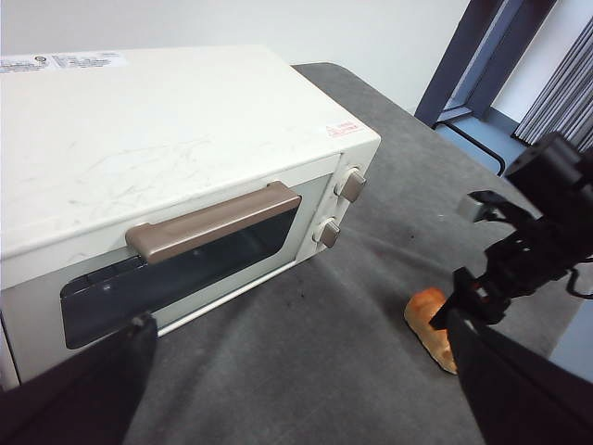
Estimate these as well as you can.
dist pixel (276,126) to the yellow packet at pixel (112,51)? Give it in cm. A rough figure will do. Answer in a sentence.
I can't tell, because I don't see any yellow packet.
I need to know which of the handle at pixel (214,222) and pixel (321,223) is farther from the camera. Answer in a sentence.
That would be pixel (321,223).
From this vantage point, how far off is the bread? Give it in cm. A rough figure will do. Tell me briefly.
51 centimeters, roughly.
How far is it from pixel (313,267) over to the oven at pixel (168,130)? Give it in cm. A rough figure will do. Answer in a sentence.
My estimate is 29 centimeters.
